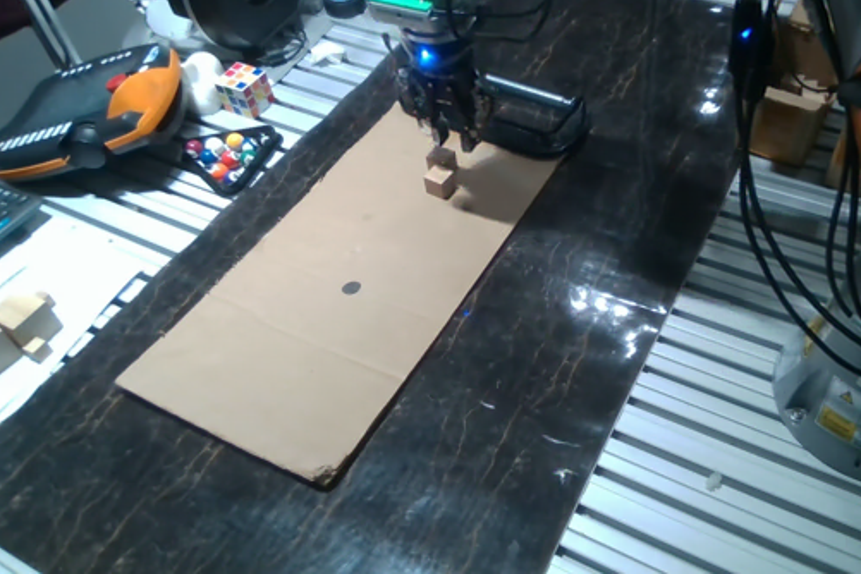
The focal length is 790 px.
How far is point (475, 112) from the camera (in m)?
0.989
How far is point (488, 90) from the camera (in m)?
0.936
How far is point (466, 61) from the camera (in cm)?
91.5
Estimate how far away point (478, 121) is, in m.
0.968
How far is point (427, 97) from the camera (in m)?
0.970
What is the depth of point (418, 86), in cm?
99.5
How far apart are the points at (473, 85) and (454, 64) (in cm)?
4.0
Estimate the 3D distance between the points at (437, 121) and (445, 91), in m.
0.069
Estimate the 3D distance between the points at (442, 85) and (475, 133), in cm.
7.5
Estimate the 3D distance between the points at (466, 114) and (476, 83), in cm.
4.6
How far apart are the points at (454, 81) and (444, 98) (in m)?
0.035
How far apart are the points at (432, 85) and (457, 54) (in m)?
0.066
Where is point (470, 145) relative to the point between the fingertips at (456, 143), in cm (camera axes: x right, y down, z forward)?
2.0, 0.6, -2.4
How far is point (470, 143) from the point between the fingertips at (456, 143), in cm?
3.3
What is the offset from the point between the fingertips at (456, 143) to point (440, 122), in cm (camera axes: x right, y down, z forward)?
-1.9, -2.5, -1.2
